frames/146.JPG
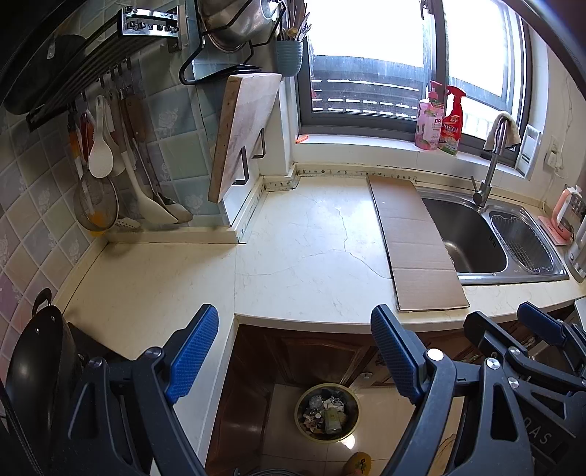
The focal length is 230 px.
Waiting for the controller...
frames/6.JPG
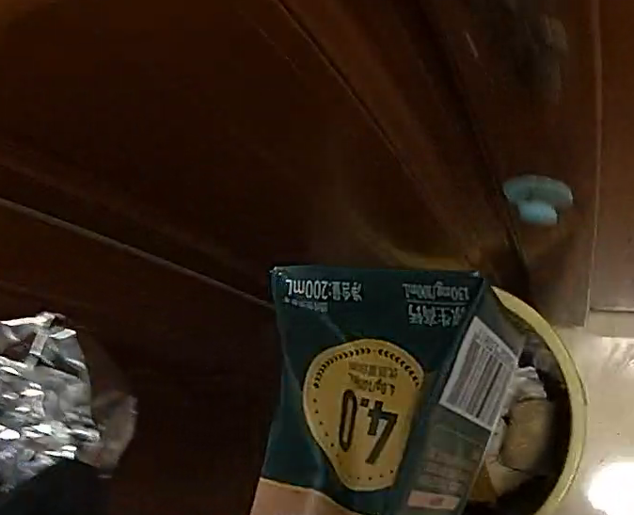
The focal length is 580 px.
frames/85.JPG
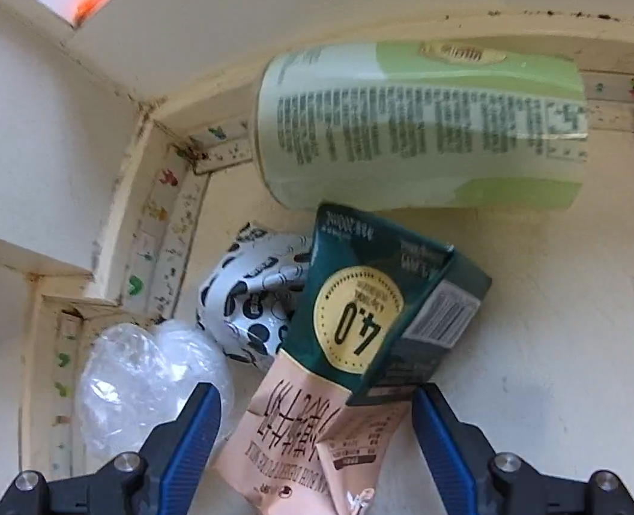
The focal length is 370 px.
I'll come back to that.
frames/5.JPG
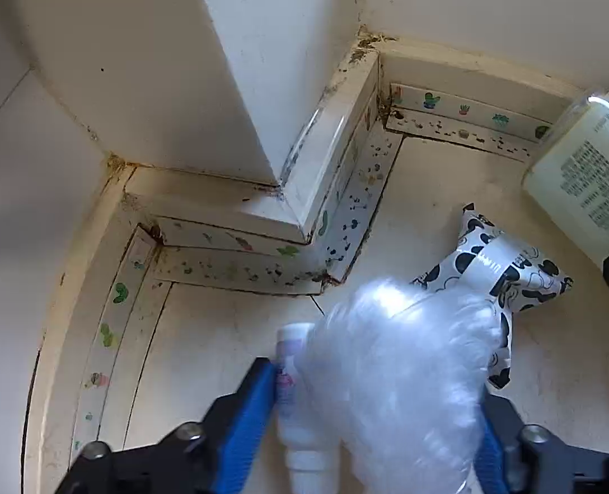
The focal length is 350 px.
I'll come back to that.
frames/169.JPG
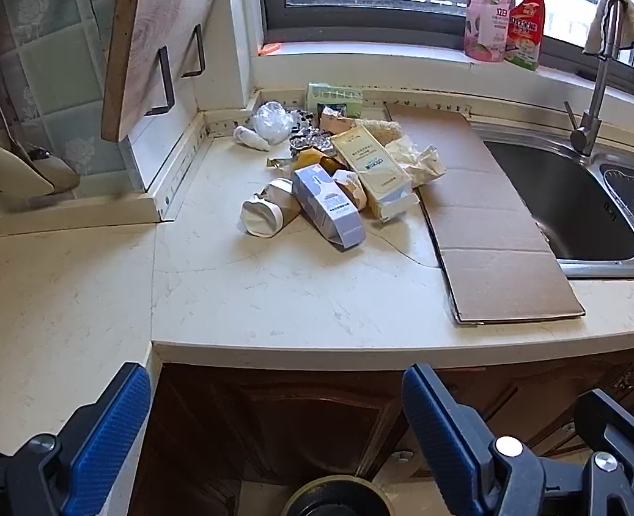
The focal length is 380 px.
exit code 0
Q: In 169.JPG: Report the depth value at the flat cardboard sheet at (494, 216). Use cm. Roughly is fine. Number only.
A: 46
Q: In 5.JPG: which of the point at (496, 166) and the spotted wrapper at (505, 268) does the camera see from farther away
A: point at (496, 166)
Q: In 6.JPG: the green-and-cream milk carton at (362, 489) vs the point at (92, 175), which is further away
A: point at (92, 175)
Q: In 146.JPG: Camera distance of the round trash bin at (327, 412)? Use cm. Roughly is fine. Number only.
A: 75
